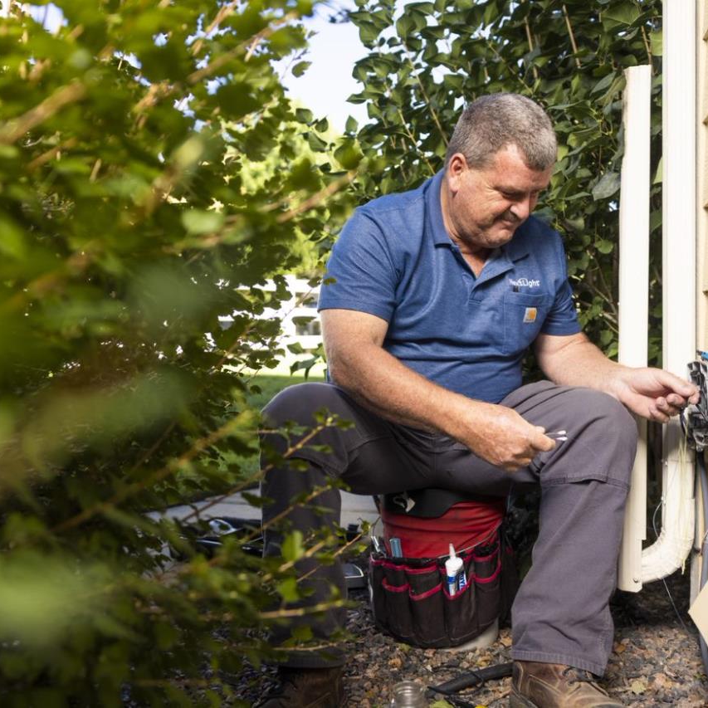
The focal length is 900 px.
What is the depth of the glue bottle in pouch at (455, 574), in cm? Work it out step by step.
Edges: (452, 544), (458, 594)
True size ≈ 12.7 cm
Size in pixels = sqrt((458 - 452)^2 + (594 - 544)^2) = 50 px
Depth = focal length * true size / size in pixels = 900 * 12.7 / 50 = 228.6 cm
